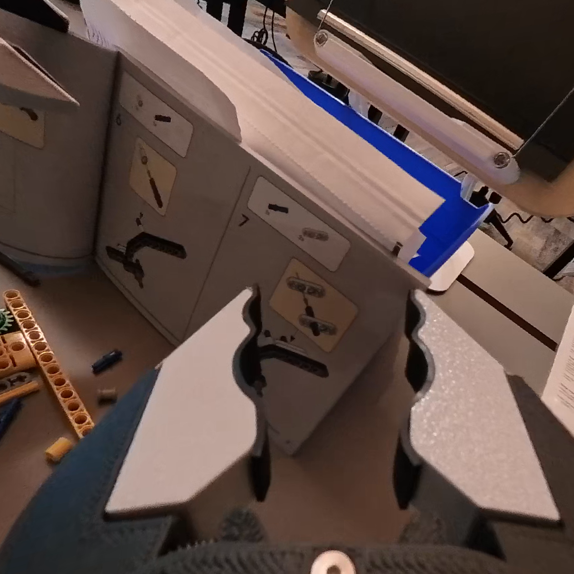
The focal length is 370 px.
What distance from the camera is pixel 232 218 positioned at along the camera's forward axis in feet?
0.613

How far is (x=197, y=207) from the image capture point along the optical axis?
0.648 feet

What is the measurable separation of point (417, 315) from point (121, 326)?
7.42 inches

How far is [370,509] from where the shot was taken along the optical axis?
19.0cm

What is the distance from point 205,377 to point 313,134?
0.124 metres

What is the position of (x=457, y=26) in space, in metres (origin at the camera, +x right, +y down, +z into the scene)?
(0.134, -0.199, 0.288)

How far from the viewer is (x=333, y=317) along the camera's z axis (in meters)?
0.169

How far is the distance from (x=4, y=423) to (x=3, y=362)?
3.2cm

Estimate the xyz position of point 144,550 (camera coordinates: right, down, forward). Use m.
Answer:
(-0.021, 0.040, 0.056)

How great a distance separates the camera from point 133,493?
65mm

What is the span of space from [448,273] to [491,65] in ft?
0.649

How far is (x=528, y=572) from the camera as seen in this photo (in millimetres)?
45

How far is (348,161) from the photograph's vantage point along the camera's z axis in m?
0.161

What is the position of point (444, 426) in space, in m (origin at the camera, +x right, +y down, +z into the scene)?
(0.033, 0.029, 0.070)

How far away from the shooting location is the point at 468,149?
27.0cm

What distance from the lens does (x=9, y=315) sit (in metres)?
0.216
